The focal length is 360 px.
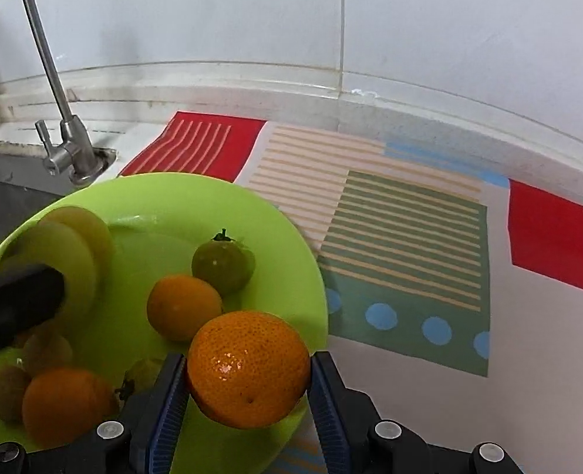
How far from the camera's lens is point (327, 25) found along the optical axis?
0.246 metres

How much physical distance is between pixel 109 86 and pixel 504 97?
0.376m

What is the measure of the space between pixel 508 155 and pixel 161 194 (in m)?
0.262

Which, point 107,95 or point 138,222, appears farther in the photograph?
point 107,95

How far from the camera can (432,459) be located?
2.75 inches

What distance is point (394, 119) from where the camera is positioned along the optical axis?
0.880ft

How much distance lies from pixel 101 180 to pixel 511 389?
0.328m

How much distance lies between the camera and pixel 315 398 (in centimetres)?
10.3

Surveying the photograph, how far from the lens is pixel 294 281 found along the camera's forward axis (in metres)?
0.175

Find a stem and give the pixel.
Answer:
(223, 237)

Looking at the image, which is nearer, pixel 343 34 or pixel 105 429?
pixel 105 429

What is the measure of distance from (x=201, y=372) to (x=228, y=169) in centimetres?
19.3

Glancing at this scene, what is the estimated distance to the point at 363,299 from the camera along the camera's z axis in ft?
0.623

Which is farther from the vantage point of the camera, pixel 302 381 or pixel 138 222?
pixel 138 222

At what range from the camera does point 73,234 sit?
0.150 m

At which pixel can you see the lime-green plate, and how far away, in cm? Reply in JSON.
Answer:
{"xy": [290, 236], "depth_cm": 19.3}

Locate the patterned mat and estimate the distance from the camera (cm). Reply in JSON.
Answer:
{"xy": [413, 248], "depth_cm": 21.5}

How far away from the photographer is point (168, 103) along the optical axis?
0.323 meters

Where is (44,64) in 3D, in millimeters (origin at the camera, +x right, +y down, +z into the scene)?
(-197, -149, 222)

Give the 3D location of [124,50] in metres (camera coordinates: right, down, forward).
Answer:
(-0.164, -0.196, 0.307)

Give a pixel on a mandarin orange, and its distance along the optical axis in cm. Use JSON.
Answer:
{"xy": [249, 368], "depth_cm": 9.8}
